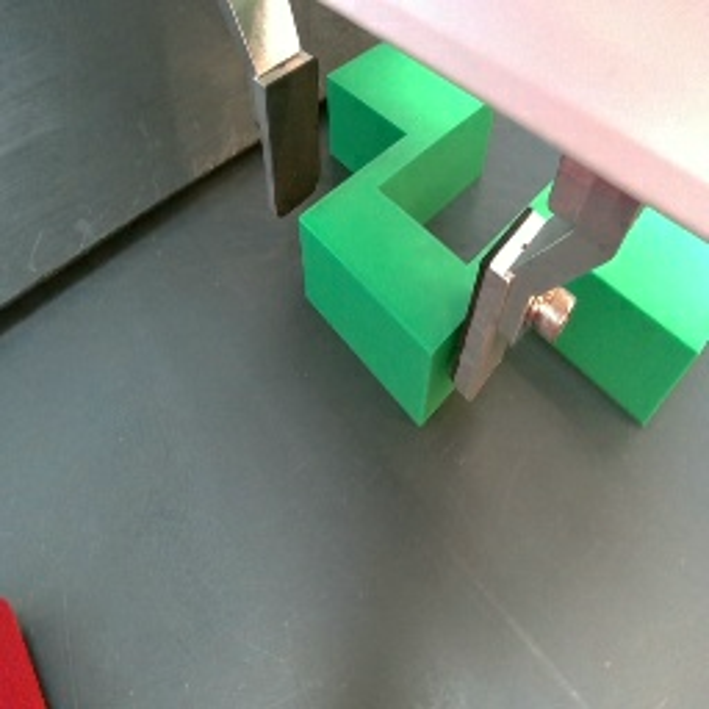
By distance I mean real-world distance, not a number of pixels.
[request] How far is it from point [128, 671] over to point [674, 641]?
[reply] 6 inches
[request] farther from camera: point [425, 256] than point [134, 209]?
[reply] Nope
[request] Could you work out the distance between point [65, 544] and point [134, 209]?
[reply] 4 inches
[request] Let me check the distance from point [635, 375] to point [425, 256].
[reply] 3 inches
